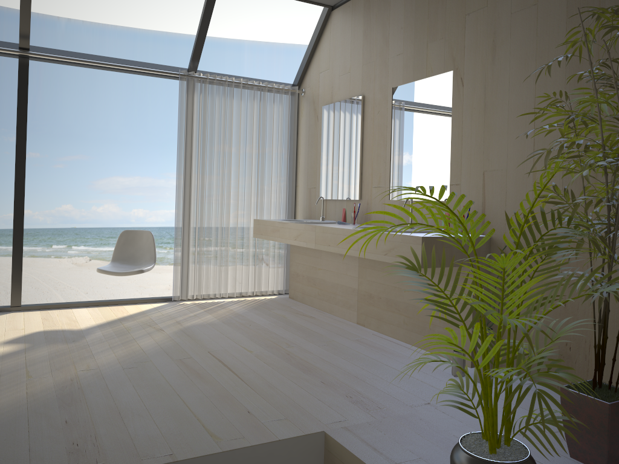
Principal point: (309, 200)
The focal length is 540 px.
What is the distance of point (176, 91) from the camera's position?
14803 mm

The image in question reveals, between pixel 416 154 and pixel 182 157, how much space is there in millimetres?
2134

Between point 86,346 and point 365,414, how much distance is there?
6.26ft

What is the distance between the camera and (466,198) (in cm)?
339

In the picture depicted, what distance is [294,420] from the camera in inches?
91.2

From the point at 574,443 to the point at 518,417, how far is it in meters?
0.41

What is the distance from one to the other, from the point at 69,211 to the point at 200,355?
1202cm

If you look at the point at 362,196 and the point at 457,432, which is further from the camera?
the point at 362,196

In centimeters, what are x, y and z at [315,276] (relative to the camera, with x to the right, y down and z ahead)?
(5, 69, 481)

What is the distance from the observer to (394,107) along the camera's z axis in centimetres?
408

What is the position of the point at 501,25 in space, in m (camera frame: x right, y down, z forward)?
(1.14, -1.04, 3.18)

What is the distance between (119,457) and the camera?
6.37 ft

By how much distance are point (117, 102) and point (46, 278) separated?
4917 mm

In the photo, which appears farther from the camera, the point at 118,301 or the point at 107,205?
the point at 107,205

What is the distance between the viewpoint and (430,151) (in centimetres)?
371

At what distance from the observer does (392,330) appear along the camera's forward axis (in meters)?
3.81

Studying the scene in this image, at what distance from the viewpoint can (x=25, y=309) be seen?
4322 millimetres

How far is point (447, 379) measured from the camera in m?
2.92

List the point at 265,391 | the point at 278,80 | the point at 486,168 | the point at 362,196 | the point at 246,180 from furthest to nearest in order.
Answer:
1. the point at 278,80
2. the point at 246,180
3. the point at 362,196
4. the point at 486,168
5. the point at 265,391

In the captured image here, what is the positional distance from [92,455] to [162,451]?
0.80 ft

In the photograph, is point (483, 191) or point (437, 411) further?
point (483, 191)

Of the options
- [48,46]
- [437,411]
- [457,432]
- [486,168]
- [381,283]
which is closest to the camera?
[457,432]

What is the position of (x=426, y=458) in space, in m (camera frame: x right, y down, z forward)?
(0.44, 0.97, 2.00)
